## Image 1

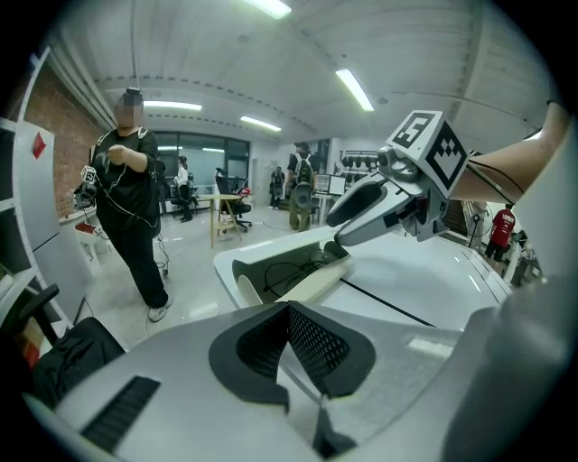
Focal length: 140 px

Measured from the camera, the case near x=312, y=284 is 0.14 metres away.
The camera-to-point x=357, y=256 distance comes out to 0.24 metres.
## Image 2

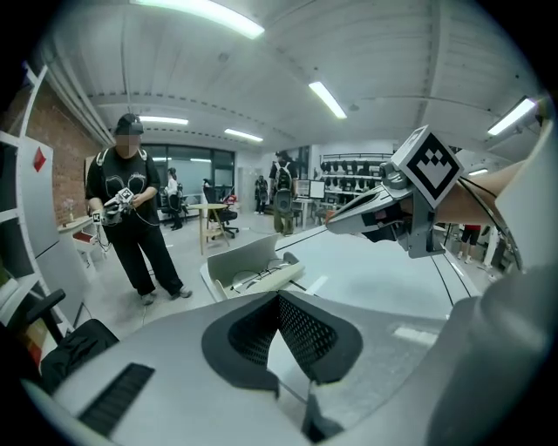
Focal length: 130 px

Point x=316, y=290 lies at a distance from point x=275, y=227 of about 2.85 metres.
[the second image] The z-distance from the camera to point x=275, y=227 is 3.06 metres.
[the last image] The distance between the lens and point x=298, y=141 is 4.20 metres.
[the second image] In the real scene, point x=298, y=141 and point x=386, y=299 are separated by 5.10 metres, point to point.
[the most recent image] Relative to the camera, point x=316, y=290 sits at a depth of 0.21 metres.
